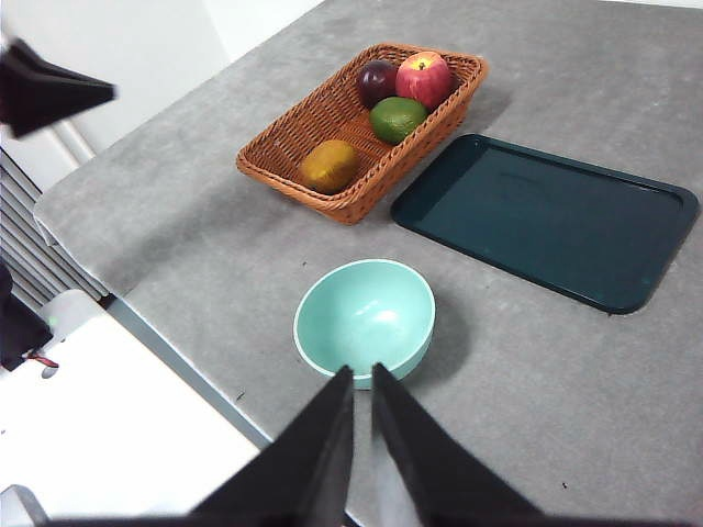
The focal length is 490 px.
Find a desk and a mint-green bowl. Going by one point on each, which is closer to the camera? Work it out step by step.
Desk: at (198, 251), depth ≈ 59.3 cm
Mint-green bowl: at (365, 318), depth ≈ 45.1 cm
Depths: 45.1 < 59.3
Answer: mint-green bowl
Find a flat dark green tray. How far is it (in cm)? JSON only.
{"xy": [544, 220], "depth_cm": 49.5}
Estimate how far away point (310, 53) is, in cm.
86.3
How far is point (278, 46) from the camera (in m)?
0.911
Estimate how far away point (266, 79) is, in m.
0.840
